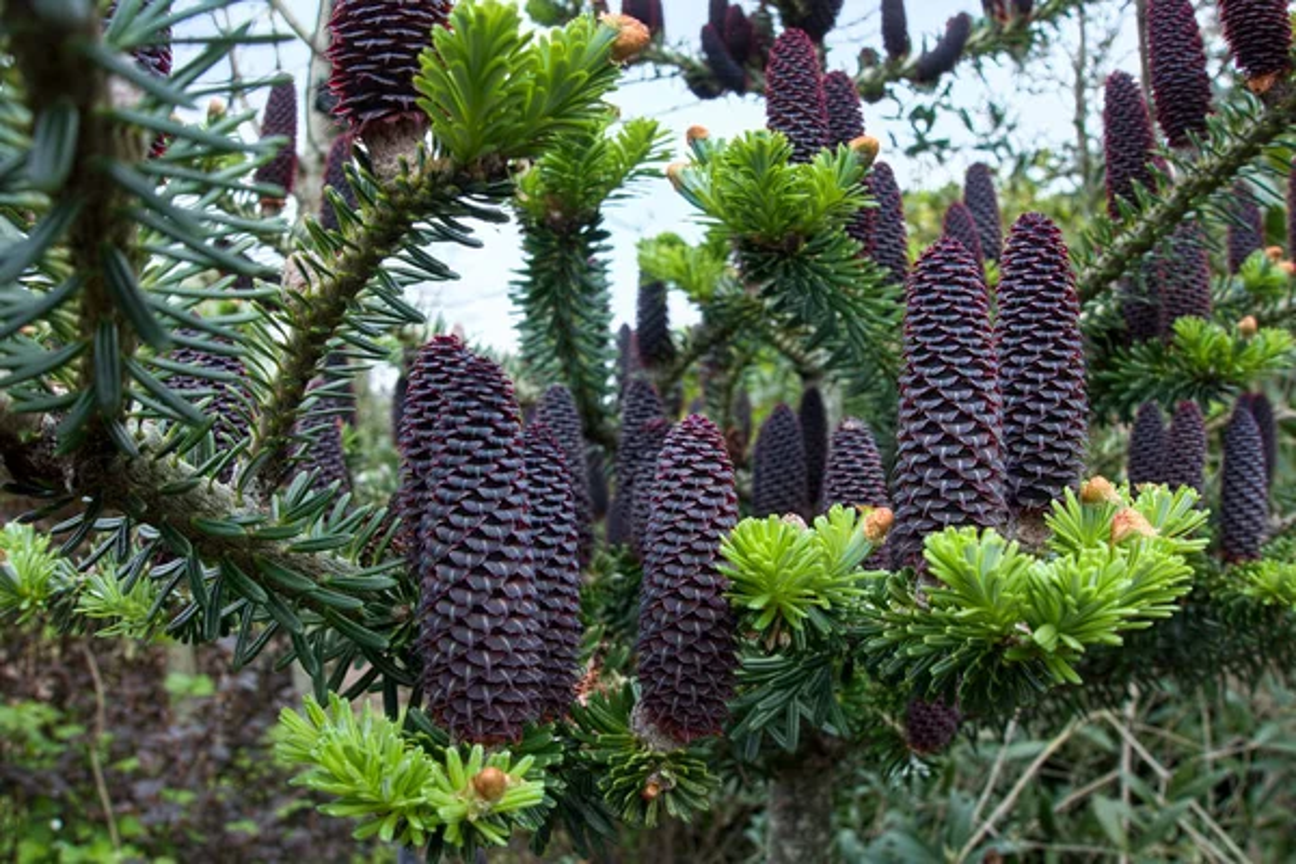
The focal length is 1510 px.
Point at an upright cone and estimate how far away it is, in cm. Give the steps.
Pixel: (945, 407)
Edges: (919, 567), (953, 243)
Apparent size = √((953 - 919)² + (567 - 243)²) = 326 px
Actual size ≈ 11.6 cm
Depth = focal length · actual size / apparent size = 1510 · 11.6 / 326 = 53.7 cm
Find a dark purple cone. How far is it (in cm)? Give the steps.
Pixel: (480, 569)
Edges: (476, 357), (484, 741)
Apparent size = √((484 - 476)² + (741 - 357)²) = 384 px
Actual size ≈ 12.9 cm
Depth = focal length · actual size / apparent size = 1510 · 12.9 / 384 = 50.7 cm
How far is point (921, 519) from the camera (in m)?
0.54
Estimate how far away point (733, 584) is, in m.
0.53
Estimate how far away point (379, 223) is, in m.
0.52
